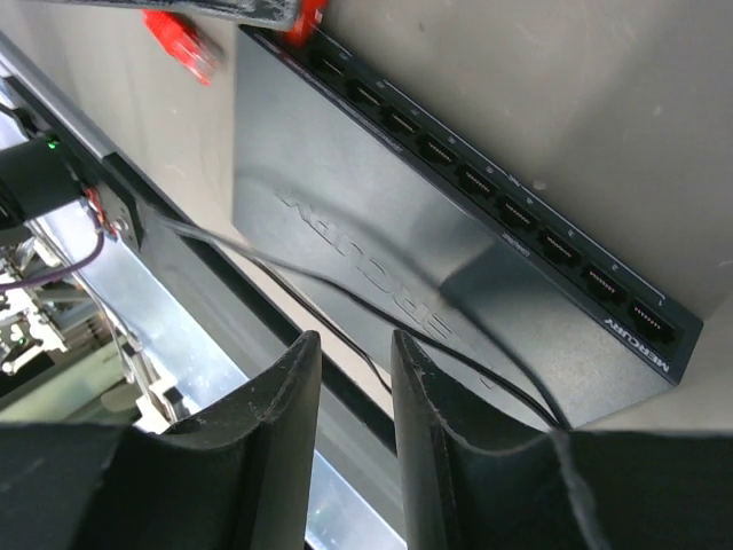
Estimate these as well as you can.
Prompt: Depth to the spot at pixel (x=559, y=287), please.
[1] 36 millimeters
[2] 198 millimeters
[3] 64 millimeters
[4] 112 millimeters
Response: 4

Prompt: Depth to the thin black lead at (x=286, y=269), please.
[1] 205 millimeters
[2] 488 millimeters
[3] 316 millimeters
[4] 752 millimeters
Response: 1

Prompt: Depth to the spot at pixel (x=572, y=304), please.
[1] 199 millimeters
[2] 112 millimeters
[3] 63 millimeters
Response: 2

